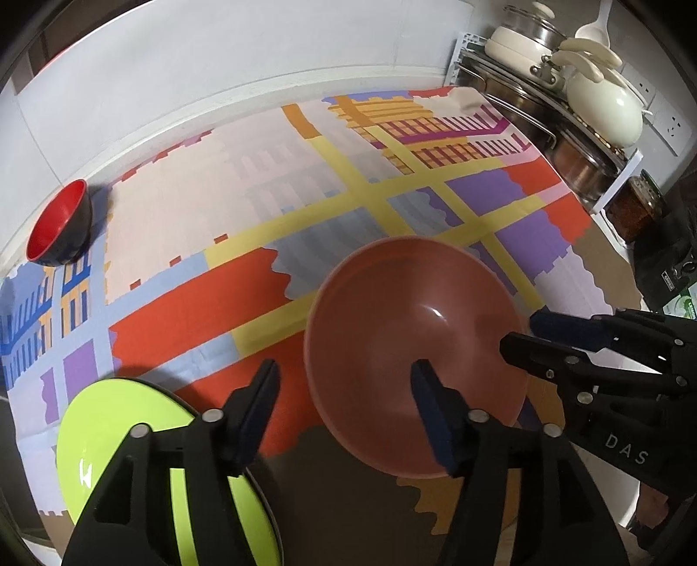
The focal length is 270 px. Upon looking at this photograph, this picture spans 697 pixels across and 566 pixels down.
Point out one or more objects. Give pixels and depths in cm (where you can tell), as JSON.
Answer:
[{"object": "cream pot", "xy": [610, 113]}, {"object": "colourful cloth", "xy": [304, 196], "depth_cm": 24.8}, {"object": "lime green plate", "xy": [102, 432]}, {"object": "large terracotta bowl", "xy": [414, 348], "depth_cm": 16.6}, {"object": "small red-and-black bowl", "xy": [60, 222]}]

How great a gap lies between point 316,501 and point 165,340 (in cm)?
16.4

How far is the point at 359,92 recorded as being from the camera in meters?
0.351

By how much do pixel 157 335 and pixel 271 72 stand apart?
36.5 cm

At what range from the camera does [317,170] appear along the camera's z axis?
266 millimetres

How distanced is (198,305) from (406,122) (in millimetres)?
366

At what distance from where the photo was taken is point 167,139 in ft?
0.845

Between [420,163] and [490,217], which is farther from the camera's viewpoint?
[420,163]

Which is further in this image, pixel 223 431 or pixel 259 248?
pixel 259 248

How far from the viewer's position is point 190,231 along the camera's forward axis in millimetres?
223

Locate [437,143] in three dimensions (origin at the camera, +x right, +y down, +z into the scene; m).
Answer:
(0.128, -0.214, 0.315)

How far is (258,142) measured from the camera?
0.929ft

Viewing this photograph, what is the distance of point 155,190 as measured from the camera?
0.793 ft

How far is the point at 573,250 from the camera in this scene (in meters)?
0.256

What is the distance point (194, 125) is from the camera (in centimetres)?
26.7

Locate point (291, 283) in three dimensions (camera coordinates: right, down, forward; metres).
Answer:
(-0.042, -0.010, 0.206)

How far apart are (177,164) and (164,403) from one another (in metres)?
0.280

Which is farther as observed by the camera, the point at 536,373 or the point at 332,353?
the point at 332,353
